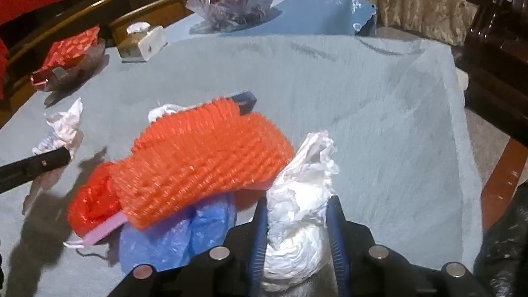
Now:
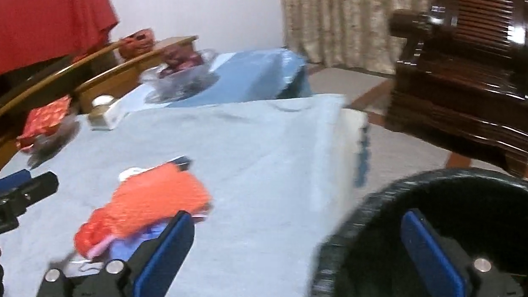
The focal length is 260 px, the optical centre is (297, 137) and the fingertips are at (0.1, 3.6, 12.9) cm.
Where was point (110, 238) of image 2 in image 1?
[119, 217]
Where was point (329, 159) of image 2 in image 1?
[464, 120]
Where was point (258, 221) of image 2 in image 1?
[379, 201]
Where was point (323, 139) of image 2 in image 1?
[453, 94]
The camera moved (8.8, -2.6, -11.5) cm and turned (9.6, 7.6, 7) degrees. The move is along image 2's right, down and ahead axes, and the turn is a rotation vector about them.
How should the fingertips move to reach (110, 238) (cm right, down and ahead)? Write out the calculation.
In image 1: (119, 217)
Lens distortion: too large to triangulate
Estimated depth ≈ 22.9 cm
Right of the camera ≈ -22.1 cm
Down from the camera ≈ 11.9 cm
From the fingertips = (right, down, depth) − fingertips = (-22.1, 11.9, 22.9) − (0.1, 3.6, 12.9) = (-22.2, 8.3, 10.0) cm
Between the fingers? no
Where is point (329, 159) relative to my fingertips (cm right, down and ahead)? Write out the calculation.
In image 1: (464, 120)
Lens distortion: too large to triangulate
Estimated depth ≈ 34.6 cm
Right of the camera = (x − centre x) × depth / focal length = (329 − 297) × 34.6 / 260 = 4.3 cm
Down from the camera = (y − centre y) × depth / focal length = (159 − 137) × 34.6 / 260 = 2.9 cm
From the fingertips = (right, down, depth) − fingertips = (4.3, 2.9, 34.6) − (0.1, 3.6, 12.9) = (4.2, -0.7, 21.7) cm
Between the fingers? no
